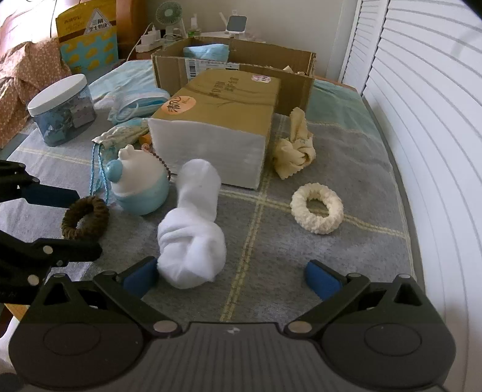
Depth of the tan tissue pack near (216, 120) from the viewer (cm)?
16.4cm.
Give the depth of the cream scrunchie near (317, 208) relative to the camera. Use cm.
18.7cm.
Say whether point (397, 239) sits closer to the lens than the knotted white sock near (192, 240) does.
No.
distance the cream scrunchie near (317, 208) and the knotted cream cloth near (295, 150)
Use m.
0.056m.
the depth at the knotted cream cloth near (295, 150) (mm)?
202mm.
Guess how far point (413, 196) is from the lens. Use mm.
212mm.
